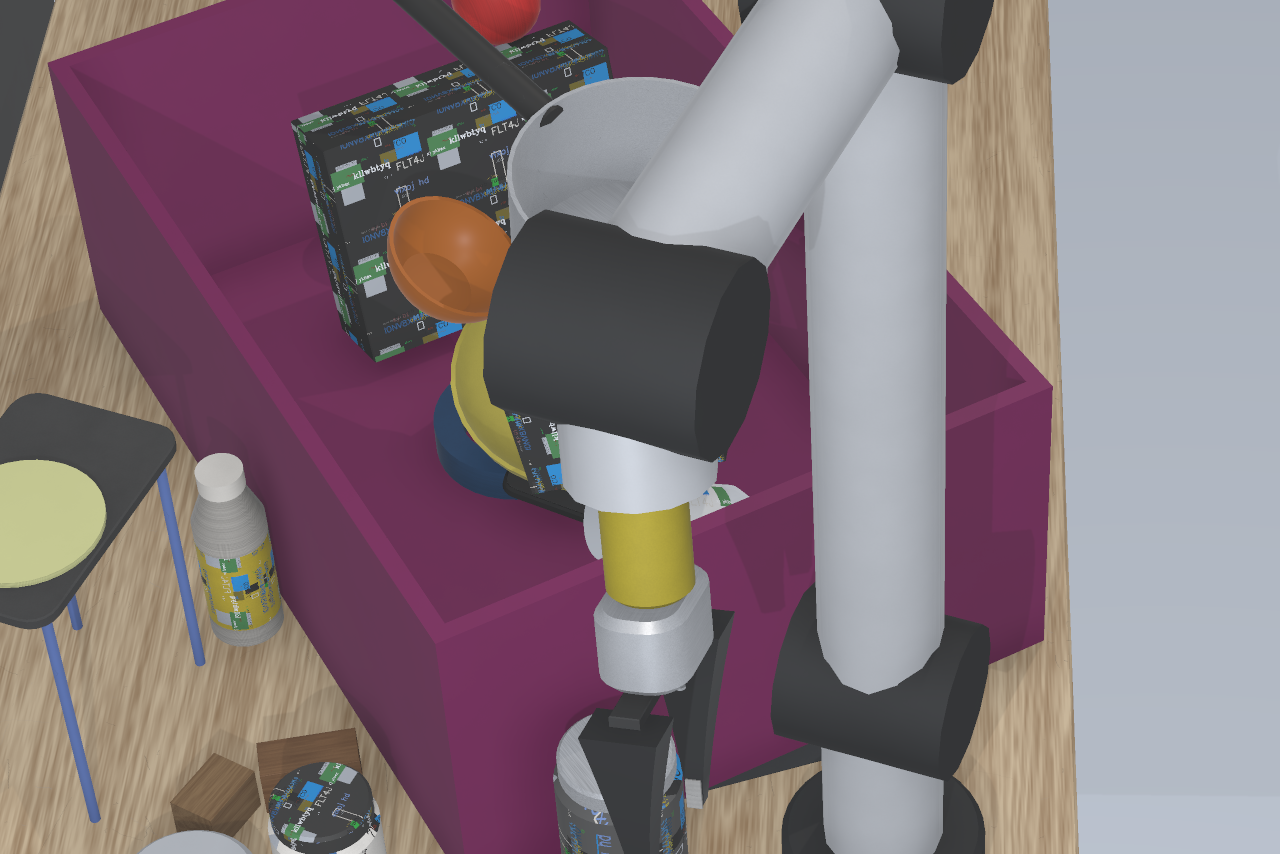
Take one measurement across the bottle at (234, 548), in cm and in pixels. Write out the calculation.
True size ≈ 4.6 cm
Edge pixels: (197, 556), (270, 542)
Apparent size = √((270 - 197)² + (556 - 542)²) = 74 px
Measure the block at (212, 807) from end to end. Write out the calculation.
True size ≈ 4.9 cm
Edge pixels: (193, 829), (246, 768)
Apparent size = √((246 - 193)² + (829 - 768)²) = 81 px
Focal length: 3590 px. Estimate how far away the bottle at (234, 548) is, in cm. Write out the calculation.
Depth = focal length × true size / apparent size = 3590 × 4.6 / 74 = 223.2 cm
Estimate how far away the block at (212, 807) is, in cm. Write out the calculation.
Depth = focal length × true size / apparent size = 3590 × 4.9 / 81 = 217.2 cm
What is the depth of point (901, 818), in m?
2.049
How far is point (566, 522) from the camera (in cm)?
234.4
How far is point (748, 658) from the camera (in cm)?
212.0
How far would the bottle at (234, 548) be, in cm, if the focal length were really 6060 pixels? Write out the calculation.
Depth = focal length × true size / apparent size = 6060 × 4.6 / 74 = 376.7 cm
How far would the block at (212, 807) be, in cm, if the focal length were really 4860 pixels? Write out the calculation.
Depth = focal length × true size / apparent size = 4860 × 4.9 / 81 = 294.0 cm
